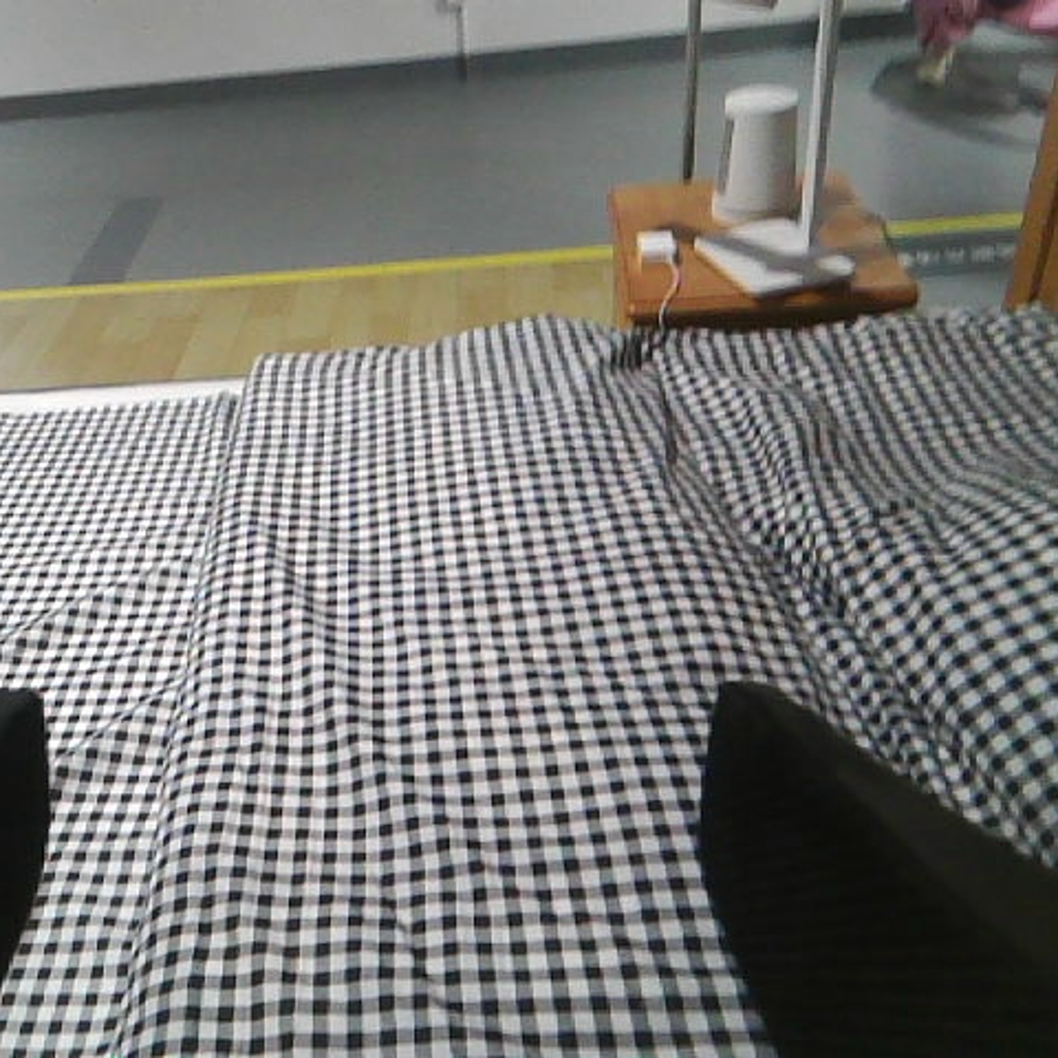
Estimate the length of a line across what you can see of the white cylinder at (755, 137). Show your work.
Actual span ≈ 20.4 cm
Opposite edges: (753, 220), (757, 85)
Apparent span = sqrt((757 - 753)^2 + (220 - 85)^2) = 135 px
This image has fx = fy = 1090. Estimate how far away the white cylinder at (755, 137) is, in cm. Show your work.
Depth = focal length * actual span / apparent span = 1090 * 20.4 / 135 = 164.7 cm
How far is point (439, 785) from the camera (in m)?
0.801
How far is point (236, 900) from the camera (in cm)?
74.4
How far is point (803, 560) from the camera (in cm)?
101.1
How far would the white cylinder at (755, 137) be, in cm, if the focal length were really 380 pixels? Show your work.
Depth = focal length * actual span / apparent span = 380 * 20.4 / 135 = 57.4 cm
